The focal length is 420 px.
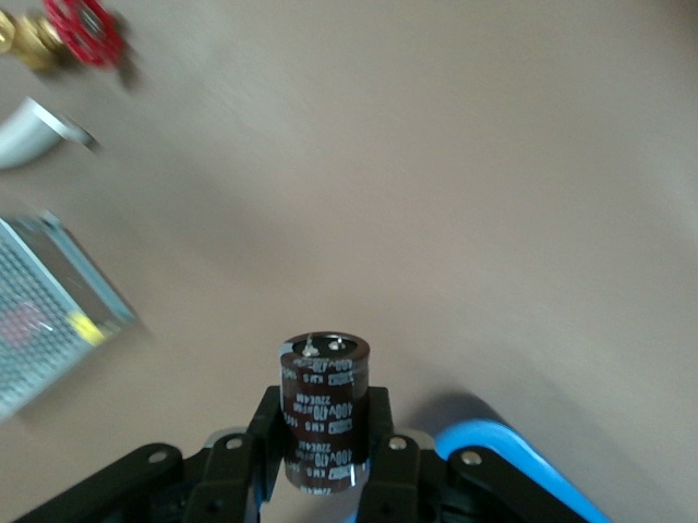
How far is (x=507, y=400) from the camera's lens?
0.32m

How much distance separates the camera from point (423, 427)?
1.051 ft

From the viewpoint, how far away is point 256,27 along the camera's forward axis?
0.29 metres

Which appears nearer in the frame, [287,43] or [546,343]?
[287,43]

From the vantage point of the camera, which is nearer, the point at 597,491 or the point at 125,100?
the point at 125,100

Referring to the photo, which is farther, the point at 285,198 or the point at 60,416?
the point at 60,416

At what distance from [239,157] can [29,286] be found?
0.529ft

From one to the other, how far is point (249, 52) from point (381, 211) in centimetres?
14.3

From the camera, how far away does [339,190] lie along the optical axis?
0.988ft

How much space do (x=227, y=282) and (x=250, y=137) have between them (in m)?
0.11

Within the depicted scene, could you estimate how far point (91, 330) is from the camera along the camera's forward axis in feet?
0.90

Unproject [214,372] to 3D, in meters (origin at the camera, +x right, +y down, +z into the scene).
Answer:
(-0.105, 0.080, 0.319)

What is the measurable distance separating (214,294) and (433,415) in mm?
188

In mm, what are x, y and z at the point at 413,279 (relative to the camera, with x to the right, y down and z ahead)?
(45, 10, 308)

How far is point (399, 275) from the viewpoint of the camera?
0.31 m

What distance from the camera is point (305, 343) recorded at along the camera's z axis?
0.15 m

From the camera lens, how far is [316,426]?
5.24 inches

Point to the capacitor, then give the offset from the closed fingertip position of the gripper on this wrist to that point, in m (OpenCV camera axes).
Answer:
[323, 410], offset (0.001, -0.017, -0.033)
